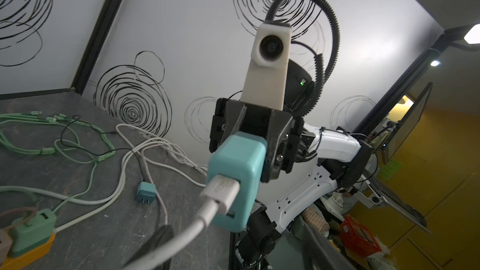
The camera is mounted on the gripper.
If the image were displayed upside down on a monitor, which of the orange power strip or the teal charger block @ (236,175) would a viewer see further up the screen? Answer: the orange power strip
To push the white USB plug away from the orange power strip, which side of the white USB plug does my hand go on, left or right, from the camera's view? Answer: left
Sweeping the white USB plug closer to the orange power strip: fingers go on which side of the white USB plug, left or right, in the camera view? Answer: right
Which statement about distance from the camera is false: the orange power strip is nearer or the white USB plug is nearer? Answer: the orange power strip is nearer
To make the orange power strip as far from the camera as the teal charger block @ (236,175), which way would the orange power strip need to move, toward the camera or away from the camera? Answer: toward the camera
